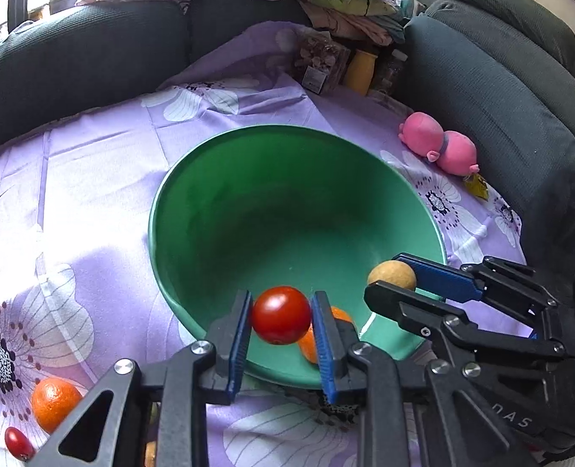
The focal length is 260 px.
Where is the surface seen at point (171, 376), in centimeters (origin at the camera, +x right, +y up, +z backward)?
(-3.4, -4.2, -6.2)

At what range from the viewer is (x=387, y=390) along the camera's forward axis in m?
0.058

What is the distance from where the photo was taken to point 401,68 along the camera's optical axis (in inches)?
20.26

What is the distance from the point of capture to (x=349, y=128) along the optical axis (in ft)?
1.374

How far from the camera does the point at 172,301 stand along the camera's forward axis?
108mm

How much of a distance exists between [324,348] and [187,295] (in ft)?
0.372

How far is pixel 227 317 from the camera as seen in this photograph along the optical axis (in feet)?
0.325

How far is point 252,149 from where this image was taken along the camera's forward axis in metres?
0.215

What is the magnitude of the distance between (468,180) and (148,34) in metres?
0.704

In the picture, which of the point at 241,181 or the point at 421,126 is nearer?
the point at 241,181

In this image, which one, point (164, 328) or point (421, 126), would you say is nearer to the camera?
point (164, 328)

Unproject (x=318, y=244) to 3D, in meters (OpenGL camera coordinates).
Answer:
(0.029, -0.010, -0.242)

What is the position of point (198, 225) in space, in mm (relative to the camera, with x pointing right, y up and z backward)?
(-73, 6, -207)

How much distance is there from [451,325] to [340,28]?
0.659 meters

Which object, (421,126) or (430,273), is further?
(421,126)

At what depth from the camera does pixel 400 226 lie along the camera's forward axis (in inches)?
8.41

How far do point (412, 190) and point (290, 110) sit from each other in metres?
0.253

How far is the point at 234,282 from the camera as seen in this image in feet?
0.659

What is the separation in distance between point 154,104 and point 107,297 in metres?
0.323

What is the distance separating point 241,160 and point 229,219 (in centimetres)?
5.3

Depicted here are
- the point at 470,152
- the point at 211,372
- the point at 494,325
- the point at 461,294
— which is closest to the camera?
the point at 211,372

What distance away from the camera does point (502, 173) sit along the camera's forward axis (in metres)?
0.446

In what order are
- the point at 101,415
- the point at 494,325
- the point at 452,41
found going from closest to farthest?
the point at 101,415, the point at 494,325, the point at 452,41
